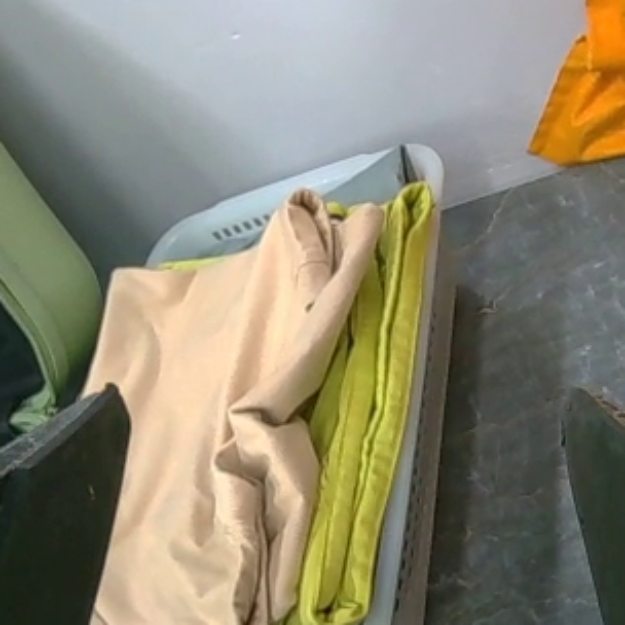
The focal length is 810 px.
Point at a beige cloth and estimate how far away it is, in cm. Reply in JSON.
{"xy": [216, 350], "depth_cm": 50.4}
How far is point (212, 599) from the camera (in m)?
0.376
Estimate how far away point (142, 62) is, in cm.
60.1
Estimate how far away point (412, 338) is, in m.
0.433
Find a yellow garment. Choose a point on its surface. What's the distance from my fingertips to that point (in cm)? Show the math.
Where the fingertips would meet: pixel (345, 412), depth ≈ 14.9 cm
Yellow garment: pixel (362, 410), depth ≈ 41.2 cm
Ahead = object depth - fingertip depth = 41.2 - 14.9 = 26.3 cm
Right of the fingertips ≈ 0.6 cm
Down from the fingertips ≈ 3.6 cm
Distance = √(ahead² + right² + down²) = √(26.3² + 0.6² + 3.6²) = 26.6 cm
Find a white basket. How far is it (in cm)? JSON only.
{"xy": [393, 597], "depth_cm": 36.4}
